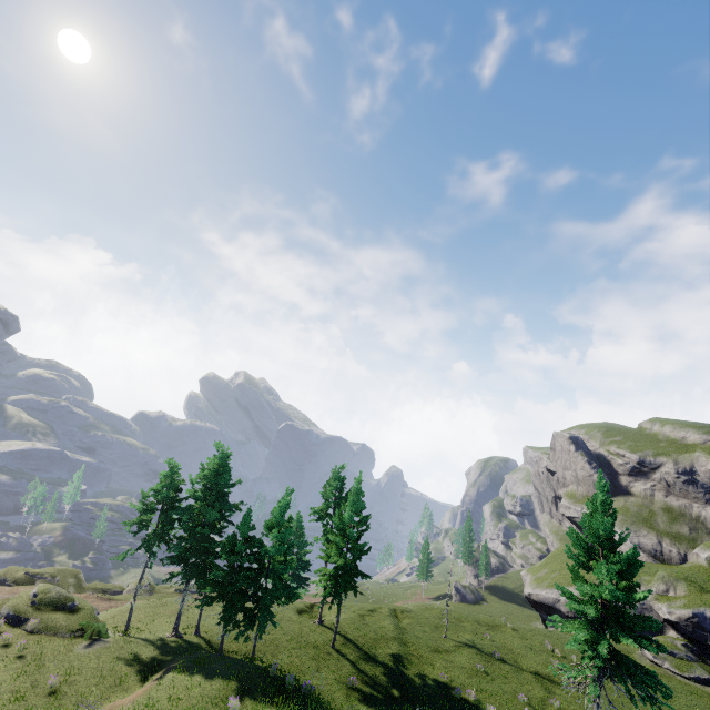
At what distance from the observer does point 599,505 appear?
21.3 metres

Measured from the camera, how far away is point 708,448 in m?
58.9

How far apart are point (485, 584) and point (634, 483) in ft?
117

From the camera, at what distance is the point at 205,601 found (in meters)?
22.8

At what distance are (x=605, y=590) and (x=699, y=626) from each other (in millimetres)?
30237

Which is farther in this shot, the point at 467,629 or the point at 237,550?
the point at 467,629

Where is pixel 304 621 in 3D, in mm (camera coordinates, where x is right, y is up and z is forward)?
(-4550, -24050, 32000)

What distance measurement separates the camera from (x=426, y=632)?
111 feet

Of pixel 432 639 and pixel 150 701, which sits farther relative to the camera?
pixel 432 639

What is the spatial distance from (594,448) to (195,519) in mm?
74134

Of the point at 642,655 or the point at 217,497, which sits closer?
the point at 217,497

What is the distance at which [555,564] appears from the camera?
2052 inches

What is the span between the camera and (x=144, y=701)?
1736 cm

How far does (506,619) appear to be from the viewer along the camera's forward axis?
59531 mm

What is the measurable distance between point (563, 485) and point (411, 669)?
59.6 meters

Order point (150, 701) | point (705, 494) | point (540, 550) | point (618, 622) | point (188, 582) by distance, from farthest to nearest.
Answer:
1. point (540, 550)
2. point (705, 494)
3. point (188, 582)
4. point (618, 622)
5. point (150, 701)

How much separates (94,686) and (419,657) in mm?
23431

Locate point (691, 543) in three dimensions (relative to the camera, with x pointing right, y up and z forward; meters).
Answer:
(48.25, -26.95, 50.88)

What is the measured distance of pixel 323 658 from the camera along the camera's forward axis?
26891mm

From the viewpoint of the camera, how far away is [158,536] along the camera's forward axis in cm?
2786

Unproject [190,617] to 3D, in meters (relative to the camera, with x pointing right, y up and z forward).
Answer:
(-14.41, -22.95, 31.05)

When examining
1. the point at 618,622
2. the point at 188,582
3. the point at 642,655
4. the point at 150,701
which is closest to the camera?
the point at 150,701

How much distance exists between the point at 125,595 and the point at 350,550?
46161mm
